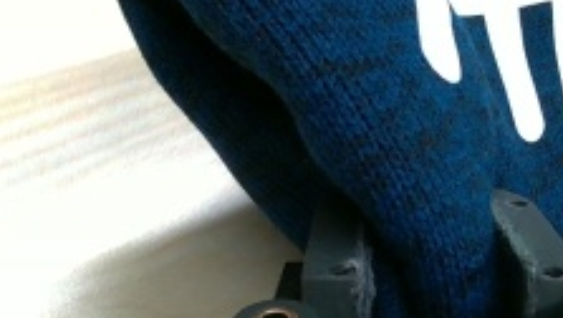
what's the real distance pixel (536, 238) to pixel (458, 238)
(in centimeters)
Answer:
1.2 centimeters.
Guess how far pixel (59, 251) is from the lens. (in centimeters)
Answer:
14.4 centimeters.
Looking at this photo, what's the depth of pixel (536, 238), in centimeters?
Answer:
7.7 centimeters.
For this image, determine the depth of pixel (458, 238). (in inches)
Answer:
3.2 inches.
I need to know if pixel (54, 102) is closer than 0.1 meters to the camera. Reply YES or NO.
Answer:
NO.
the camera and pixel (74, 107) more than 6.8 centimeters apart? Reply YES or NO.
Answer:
YES.
